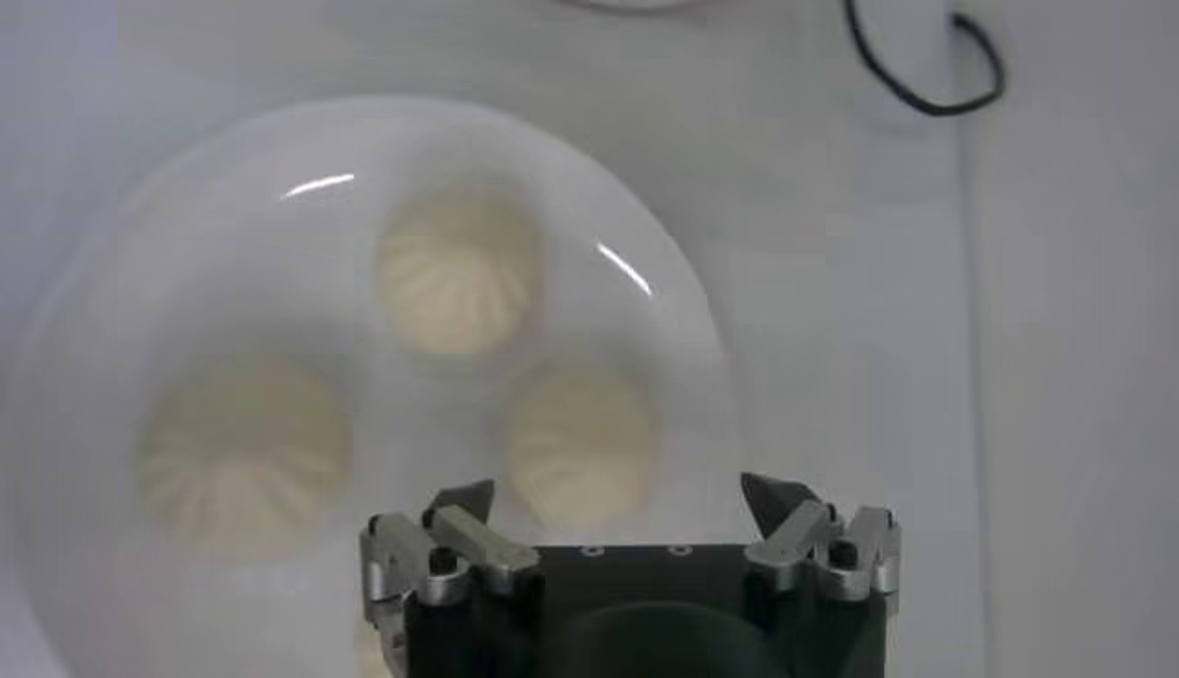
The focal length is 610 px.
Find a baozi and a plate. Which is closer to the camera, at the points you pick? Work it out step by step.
Baozi: pixel (583, 443), depth: about 33.2 cm
Plate: pixel (277, 203), depth: about 28.1 cm
Comparison: 28.1 < 33.2
Answer: plate
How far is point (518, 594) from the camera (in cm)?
14.6
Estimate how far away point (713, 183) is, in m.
0.395
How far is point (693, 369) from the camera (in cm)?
35.7
